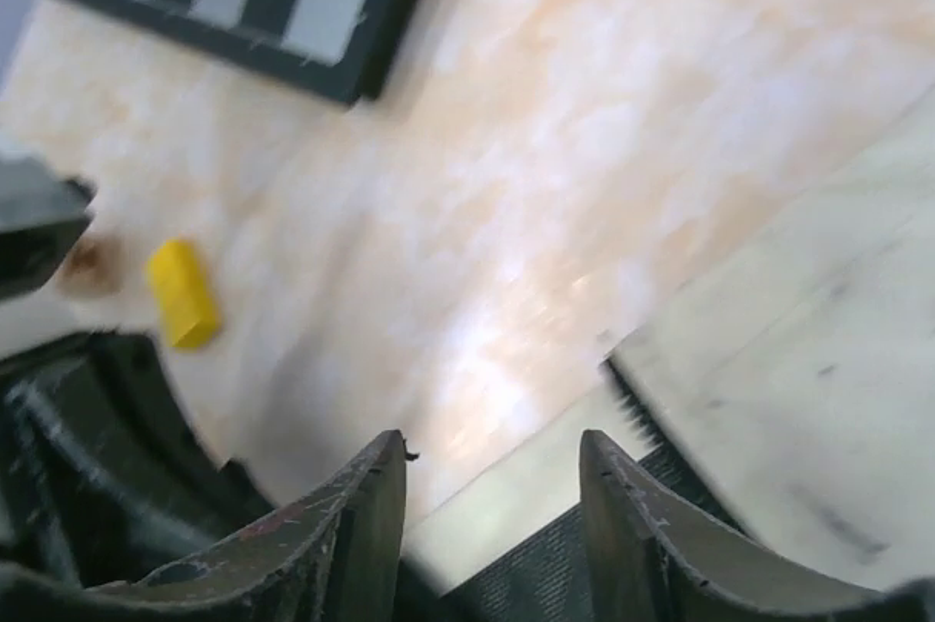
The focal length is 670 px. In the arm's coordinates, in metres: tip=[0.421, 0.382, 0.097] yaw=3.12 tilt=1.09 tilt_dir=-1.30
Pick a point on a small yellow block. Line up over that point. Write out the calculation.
Small yellow block: at (177, 277)
Going straight down, the gripper lands at: (608, 444)
Offset right in the image ≈ -0.211 m
Offset up in the image ≈ 0.079 m
Image right, in the arm's axes = (cos(yaw), sin(yaw)) = (cos(3.12), sin(3.12)) = (-1.000, 0.022)
Image up, in the arm's axes = (-sin(yaw), cos(yaw)) = (-0.022, -1.000)
Move = offset right × image right + offset up × image up = -0.211 × (-1.000, 0.022) + 0.079 × (-0.022, -1.000) = (0.209, -0.084) m
Goal = tip + move = (0.421, 0.382) + (0.209, -0.084) = (0.630, 0.298) m
Length of the move = √(0.209² + (-0.084)²) = 0.225 m
Already lined up (within 0.02 m)? 0.225 ≥ 0.02, so no
